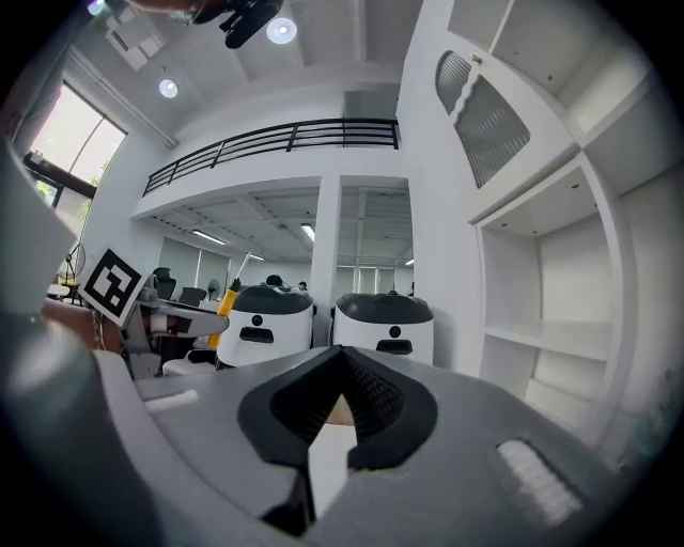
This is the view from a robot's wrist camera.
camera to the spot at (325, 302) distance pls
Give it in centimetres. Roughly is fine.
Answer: Roughly 141 centimetres from the viewpoint.
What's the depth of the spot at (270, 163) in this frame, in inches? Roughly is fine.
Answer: The camera is 66 inches from the spot at (270, 163).
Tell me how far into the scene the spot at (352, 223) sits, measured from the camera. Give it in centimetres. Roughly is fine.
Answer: Estimated at 308 centimetres.
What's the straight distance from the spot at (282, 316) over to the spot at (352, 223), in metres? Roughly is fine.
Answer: About 2.65 metres, straight-line.
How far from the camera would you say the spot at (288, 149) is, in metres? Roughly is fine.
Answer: The camera is 1.88 metres from the spot at (288, 149).
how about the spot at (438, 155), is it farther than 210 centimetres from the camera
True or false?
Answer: False.
